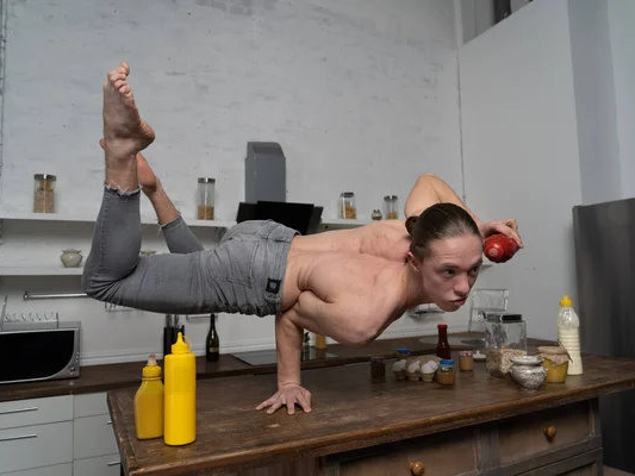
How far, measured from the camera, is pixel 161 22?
11.3 ft

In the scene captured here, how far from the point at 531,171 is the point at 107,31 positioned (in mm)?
3309

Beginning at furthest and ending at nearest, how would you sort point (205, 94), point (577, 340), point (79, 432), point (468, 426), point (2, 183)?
point (205, 94) > point (2, 183) > point (79, 432) > point (577, 340) > point (468, 426)

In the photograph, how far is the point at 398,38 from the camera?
440cm

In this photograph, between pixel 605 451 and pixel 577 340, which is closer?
pixel 577 340

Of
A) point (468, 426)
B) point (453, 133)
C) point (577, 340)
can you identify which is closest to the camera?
point (468, 426)

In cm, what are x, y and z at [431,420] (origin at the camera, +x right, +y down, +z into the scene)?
(33, 53, 140)

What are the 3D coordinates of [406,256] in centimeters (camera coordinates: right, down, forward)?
(31, 6, 164)

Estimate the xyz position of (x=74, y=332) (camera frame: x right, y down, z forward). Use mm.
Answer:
(-1266, 493, 2533)

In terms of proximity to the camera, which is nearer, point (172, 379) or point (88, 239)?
point (172, 379)

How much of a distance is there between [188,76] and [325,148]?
1.17 meters

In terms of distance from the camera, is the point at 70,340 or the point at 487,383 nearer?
the point at 487,383

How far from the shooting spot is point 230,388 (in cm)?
189

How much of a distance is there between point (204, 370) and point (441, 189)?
1684 millimetres

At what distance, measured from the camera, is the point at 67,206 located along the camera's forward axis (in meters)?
3.06

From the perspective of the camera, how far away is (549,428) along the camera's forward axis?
5.81ft

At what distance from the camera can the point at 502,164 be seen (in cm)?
415

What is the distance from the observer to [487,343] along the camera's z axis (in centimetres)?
213

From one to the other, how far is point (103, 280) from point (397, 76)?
11.6ft

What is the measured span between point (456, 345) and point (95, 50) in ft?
10.3

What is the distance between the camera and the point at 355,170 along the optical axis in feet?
13.3

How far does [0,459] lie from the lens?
2.25 m

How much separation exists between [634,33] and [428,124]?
1.69 meters
